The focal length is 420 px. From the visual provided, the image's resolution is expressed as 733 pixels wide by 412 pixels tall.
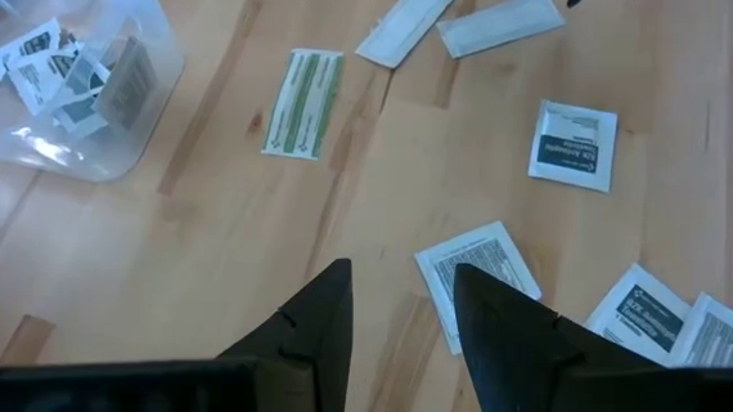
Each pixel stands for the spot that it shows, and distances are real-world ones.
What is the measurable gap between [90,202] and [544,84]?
0.32 m

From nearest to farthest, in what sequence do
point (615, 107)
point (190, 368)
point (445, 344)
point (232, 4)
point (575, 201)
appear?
1. point (190, 368)
2. point (445, 344)
3. point (575, 201)
4. point (615, 107)
5. point (232, 4)

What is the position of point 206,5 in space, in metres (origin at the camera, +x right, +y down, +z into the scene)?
(-0.131, -0.163, 0.339)

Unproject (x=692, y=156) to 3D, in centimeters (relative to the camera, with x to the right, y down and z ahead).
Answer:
(20.6, -3.1, 25.9)

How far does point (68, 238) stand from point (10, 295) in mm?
47

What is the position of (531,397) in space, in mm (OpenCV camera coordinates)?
(27, 31, 66)

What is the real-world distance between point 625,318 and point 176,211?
0.28 meters

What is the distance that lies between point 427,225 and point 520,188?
0.06m

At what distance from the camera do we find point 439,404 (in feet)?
0.72

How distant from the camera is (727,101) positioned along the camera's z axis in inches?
10.64

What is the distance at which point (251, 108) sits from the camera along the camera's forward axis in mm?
299

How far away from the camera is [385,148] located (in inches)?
10.96

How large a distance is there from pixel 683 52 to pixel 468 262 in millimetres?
219

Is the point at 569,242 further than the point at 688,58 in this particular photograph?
No

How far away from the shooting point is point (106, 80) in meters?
0.24

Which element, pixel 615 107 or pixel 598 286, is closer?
pixel 598 286

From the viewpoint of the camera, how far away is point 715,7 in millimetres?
298

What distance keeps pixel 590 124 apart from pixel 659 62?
0.07 m

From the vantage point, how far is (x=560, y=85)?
0.28 metres

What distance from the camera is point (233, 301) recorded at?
0.821 ft

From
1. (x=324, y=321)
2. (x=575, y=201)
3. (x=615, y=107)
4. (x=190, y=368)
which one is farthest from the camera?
(x=615, y=107)

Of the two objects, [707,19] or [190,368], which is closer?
[190,368]

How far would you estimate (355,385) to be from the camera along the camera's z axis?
228 millimetres
